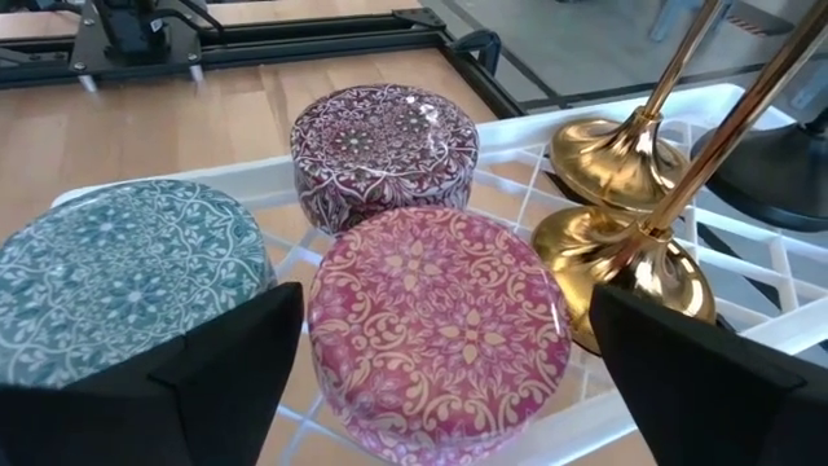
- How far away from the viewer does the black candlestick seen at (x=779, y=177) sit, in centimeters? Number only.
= 18.0
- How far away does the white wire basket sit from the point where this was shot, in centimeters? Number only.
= 18.8
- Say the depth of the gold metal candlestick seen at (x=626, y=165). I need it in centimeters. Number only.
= 17.9
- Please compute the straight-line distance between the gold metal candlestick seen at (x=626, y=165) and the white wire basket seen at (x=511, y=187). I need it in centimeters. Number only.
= 4.9
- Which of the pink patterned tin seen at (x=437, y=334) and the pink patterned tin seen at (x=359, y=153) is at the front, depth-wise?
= pink patterned tin seen at (x=437, y=334)
